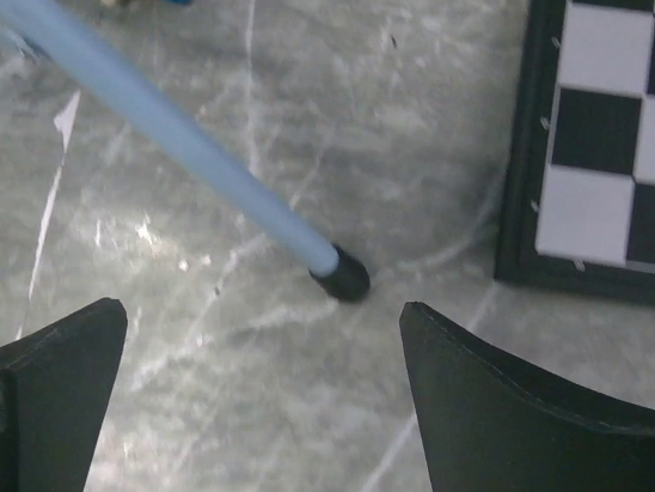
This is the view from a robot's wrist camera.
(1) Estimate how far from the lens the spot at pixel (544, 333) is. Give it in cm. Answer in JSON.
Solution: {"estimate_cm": 24.1}
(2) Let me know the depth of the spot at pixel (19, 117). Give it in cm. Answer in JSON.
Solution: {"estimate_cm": 23.7}
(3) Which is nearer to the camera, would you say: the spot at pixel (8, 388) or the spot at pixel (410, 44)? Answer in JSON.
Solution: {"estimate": "spot at pixel (8, 388)"}
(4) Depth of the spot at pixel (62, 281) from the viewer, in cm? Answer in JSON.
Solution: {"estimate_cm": 23.2}
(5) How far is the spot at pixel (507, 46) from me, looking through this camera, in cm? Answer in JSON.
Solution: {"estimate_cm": 25.1}
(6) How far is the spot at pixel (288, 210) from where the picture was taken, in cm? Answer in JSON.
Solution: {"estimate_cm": 19.0}
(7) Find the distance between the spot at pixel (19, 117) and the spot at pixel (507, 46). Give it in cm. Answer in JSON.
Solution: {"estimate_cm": 23.5}
